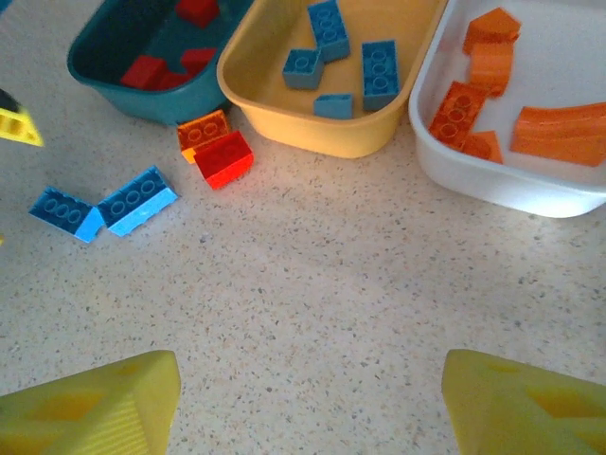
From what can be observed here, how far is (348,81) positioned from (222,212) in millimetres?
175

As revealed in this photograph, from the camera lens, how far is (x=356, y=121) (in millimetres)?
263

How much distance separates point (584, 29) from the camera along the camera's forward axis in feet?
1.093

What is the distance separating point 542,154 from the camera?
0.957 ft

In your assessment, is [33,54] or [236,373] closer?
[236,373]

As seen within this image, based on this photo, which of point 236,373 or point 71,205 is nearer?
point 236,373

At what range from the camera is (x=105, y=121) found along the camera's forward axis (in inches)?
15.94

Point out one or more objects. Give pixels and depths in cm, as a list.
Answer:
- red lego (223, 158): 32.7 cm
- orange lego (203, 129): 35.6 cm
- white container (511, 184): 24.1 cm
- yellow container (332, 123): 26.7 cm
- teal container (114, 71): 39.8 cm

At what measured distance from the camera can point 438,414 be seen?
0.798 ft

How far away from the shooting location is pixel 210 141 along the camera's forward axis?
337mm

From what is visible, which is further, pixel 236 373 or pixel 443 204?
pixel 443 204

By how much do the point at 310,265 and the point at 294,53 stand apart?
0.211 m

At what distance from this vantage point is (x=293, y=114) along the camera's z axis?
0.277 m

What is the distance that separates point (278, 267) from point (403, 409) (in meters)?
0.138

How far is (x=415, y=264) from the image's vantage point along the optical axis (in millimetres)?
284

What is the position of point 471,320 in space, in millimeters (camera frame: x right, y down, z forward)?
(118, 64, 262)

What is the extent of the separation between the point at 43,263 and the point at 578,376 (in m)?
0.443

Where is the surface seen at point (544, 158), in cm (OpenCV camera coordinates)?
(19.3, -5.8, 29.5)
